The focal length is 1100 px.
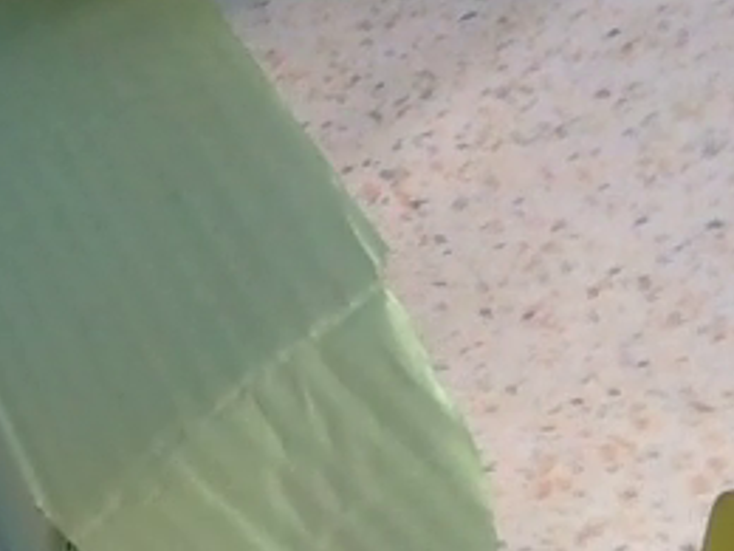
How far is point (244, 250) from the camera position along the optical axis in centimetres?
8.4

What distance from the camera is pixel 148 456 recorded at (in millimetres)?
82

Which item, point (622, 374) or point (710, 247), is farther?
point (710, 247)

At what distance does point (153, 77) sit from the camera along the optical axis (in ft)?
0.29

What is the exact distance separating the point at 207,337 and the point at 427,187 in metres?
0.17

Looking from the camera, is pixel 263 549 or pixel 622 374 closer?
pixel 263 549

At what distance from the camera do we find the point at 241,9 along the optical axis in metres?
0.26

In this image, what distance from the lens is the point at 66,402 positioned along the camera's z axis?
3.29 inches

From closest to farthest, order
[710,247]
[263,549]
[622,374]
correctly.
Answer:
[263,549]
[622,374]
[710,247]

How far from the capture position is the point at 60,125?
0.289 feet

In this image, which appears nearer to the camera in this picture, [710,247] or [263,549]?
[263,549]

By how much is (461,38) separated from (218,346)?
199 millimetres

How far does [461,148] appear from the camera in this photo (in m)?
0.25

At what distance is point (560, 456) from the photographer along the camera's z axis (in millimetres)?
222

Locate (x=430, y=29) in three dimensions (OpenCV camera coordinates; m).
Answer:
(0.015, -0.060, 0.268)

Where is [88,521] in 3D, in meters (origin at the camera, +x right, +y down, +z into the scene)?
(-0.021, 0.018, 0.083)

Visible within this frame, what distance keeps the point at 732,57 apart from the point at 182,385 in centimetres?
23.7

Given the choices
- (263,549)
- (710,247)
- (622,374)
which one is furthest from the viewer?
(710,247)

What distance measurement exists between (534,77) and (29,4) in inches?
7.50

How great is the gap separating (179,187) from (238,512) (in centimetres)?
2.5

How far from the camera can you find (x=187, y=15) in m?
0.09

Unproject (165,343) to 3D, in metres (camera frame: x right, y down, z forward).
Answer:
(-0.015, 0.005, 0.083)
